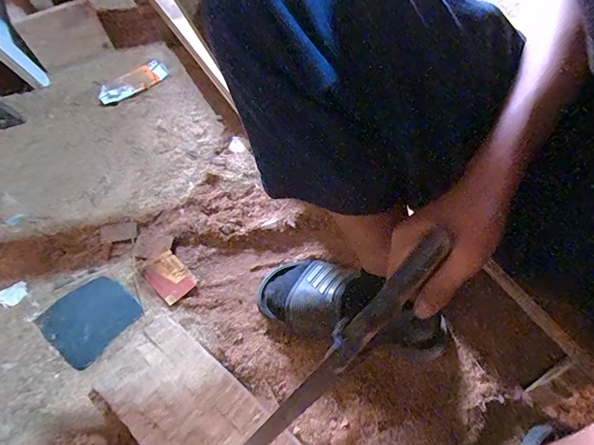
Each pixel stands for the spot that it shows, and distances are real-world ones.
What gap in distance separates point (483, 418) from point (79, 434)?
0.501 m

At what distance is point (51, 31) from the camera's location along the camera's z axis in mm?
841

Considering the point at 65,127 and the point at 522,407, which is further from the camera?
the point at 65,127

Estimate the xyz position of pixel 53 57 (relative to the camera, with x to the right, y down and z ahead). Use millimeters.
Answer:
(-518, -353, 878)

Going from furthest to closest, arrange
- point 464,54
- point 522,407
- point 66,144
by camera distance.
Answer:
point 66,144, point 522,407, point 464,54

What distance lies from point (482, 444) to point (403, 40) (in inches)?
17.92

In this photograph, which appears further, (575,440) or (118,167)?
(118,167)

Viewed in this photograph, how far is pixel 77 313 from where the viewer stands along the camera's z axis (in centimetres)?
59.8

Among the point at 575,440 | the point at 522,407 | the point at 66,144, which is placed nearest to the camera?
the point at 575,440

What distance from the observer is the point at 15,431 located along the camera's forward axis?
1.655ft

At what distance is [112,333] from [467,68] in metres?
0.564

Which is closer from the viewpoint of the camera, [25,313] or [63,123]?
[25,313]

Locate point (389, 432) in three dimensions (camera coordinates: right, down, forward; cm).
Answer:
(11.6, 26.0, 47.2)

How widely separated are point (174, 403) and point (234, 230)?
27.4 centimetres

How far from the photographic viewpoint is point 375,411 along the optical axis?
486 millimetres

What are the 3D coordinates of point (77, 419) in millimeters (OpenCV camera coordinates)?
(-277, 250, 520)

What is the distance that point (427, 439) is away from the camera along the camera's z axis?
45.7 centimetres

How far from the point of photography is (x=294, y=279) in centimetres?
55.3

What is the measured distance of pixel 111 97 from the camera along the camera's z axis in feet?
2.798

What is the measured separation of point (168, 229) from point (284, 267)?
21.1 cm

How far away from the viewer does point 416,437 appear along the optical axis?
46.1 cm

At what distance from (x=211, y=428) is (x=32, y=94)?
0.806 meters

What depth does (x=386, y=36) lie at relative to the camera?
351mm
